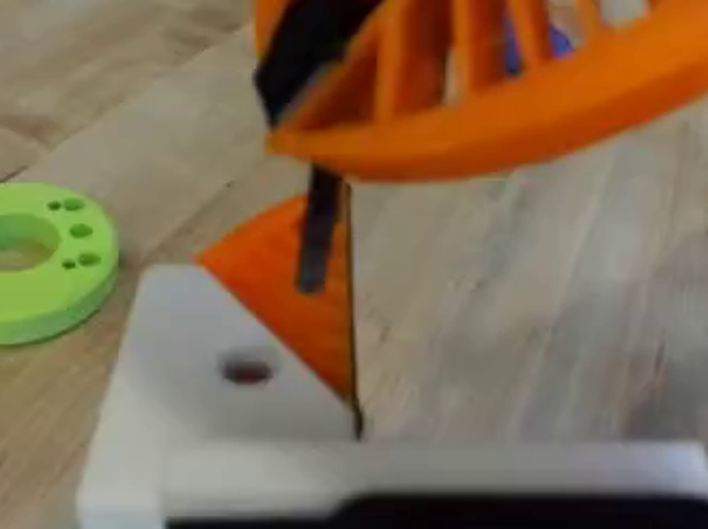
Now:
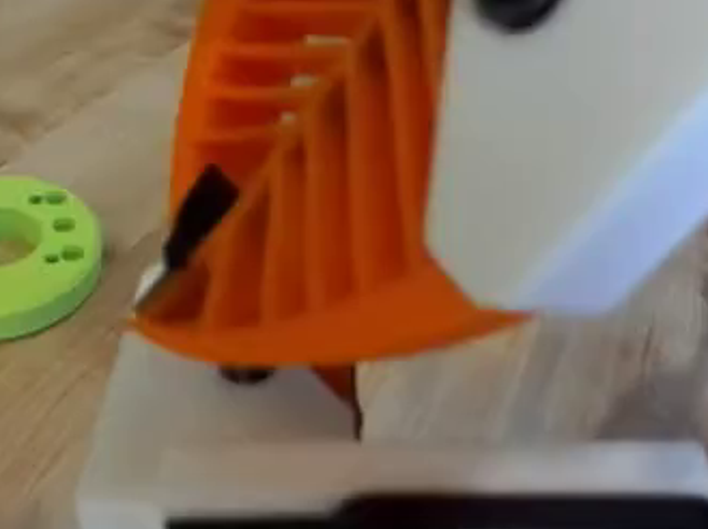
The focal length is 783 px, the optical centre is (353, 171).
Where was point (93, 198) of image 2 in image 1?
[110, 205]
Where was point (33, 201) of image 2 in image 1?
[51, 207]
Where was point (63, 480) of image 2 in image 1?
[77, 483]
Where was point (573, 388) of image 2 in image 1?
[584, 400]
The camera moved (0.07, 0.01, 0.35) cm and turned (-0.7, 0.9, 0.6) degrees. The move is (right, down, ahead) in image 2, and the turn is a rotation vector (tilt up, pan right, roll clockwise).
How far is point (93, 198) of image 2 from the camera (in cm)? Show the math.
Match in image 1: (110, 205)
Lens distortion: small
With the camera's turn undone = (110, 205) rotated by (0.7, -0.9, -0.6) degrees = (97, 198)
Parallax in x = 97 - 93 = 4 px, too small to triangulate
Depth ~ 40.0 cm
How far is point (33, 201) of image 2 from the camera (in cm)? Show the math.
Match in image 1: (51, 207)
Lens distortion: small
With the camera's turn undone = (51, 207) rotated by (0.7, -0.9, -0.6) degrees = (37, 201)
Parallax in x = 37 - 33 = 4 px, too small to triangulate
Depth ~ 36.6 cm
